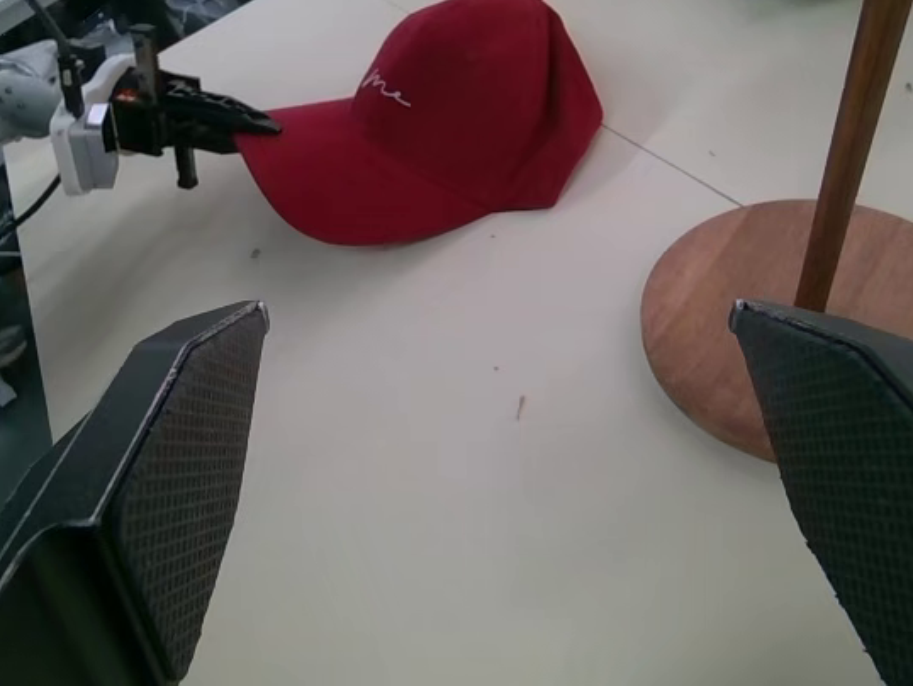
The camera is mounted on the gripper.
The width across the dark red cap works out to 120 millimetres.
The distance from the camera to the dark red cap is 401 millimetres.
Measured end to end, the dark red cap is approximately 210 millimetres.
